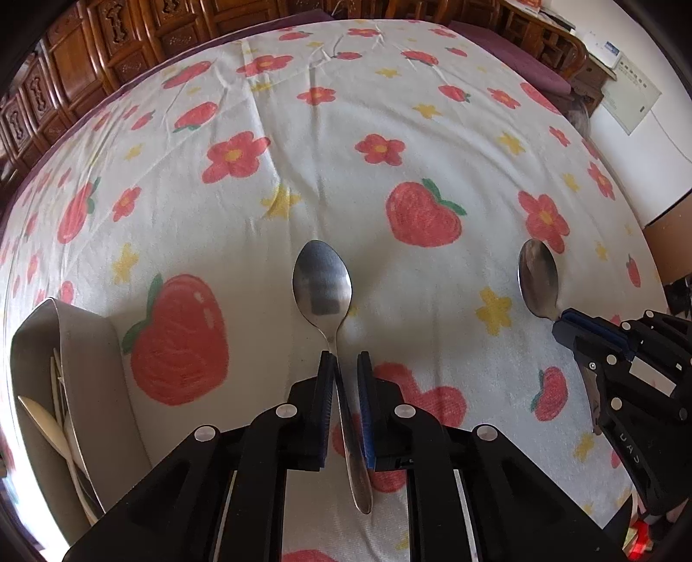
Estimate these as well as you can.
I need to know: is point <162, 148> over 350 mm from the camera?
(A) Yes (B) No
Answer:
B
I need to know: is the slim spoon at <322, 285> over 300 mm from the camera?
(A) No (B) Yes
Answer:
A
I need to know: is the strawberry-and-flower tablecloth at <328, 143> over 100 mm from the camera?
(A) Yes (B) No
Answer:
A
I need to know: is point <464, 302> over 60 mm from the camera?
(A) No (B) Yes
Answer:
B
